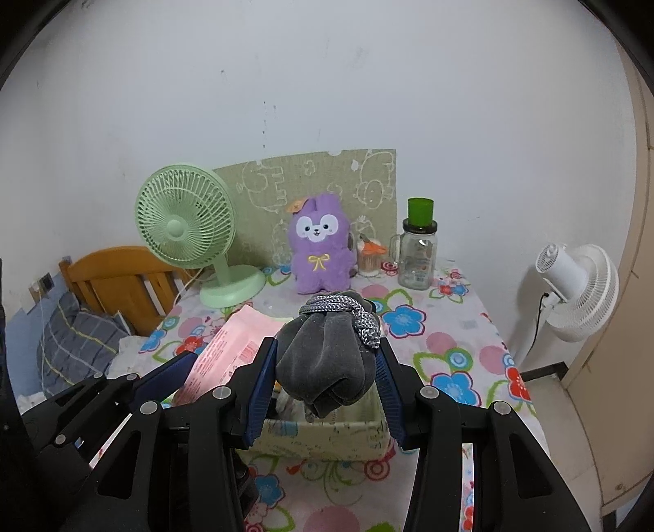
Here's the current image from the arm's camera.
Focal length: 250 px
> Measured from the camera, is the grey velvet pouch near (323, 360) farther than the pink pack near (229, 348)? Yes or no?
no
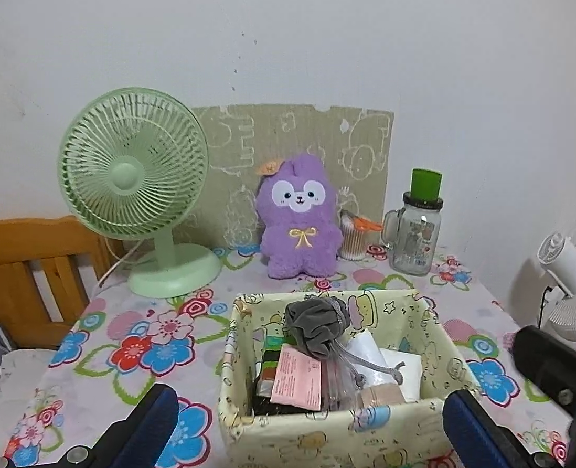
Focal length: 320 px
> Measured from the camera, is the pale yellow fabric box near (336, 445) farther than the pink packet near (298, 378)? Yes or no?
no
